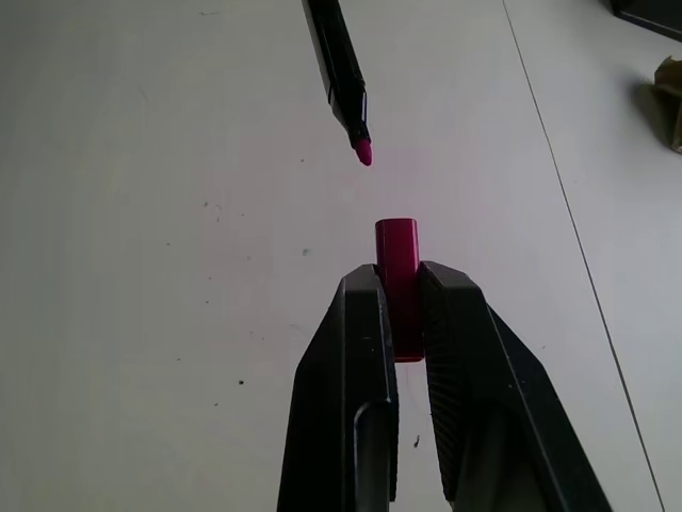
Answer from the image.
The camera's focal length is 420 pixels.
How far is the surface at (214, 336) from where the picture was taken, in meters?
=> Approx. 0.184 m
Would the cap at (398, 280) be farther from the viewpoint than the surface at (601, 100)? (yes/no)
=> No
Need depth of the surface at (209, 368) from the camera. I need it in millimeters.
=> Approx. 177 mm
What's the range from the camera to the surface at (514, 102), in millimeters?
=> Approx. 330 mm
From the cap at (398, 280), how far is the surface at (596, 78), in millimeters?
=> Approx. 404 mm
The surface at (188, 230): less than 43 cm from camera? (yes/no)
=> Yes
